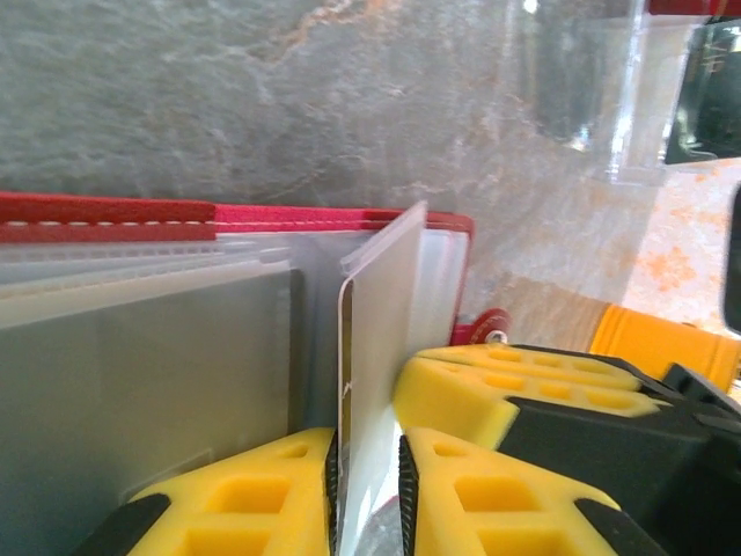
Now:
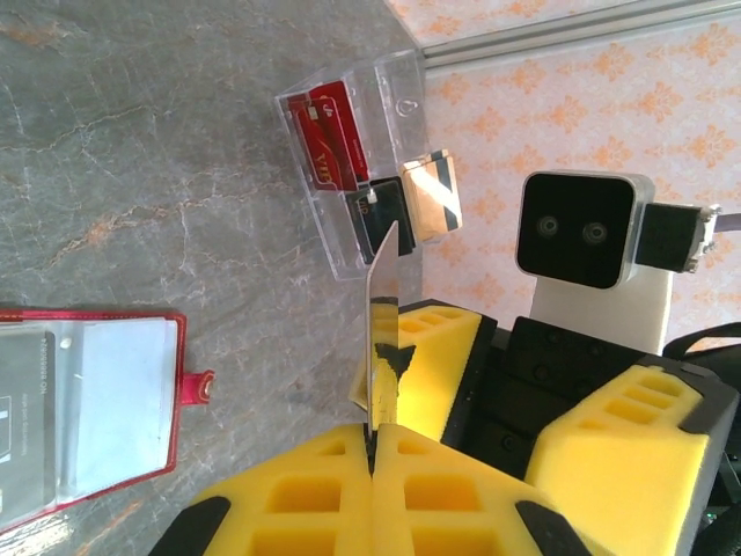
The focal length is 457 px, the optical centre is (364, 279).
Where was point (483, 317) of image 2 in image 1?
moved
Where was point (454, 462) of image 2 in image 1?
on the gripper
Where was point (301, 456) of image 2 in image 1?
on the gripper
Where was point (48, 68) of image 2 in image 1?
out of view
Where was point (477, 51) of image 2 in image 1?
out of view
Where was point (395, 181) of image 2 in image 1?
out of view
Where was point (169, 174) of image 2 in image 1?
out of view
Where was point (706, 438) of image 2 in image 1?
moved
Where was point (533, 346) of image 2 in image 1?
moved
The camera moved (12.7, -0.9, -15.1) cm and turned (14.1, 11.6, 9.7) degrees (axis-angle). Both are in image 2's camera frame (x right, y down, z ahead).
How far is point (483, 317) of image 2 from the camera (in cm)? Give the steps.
In image 1: it moved, so can't triangulate
Estimated depth ≈ 18.2 cm
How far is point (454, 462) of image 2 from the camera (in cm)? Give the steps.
In image 1: it moves with the camera, so can't triangulate
Estimated depth ≈ 7.4 cm
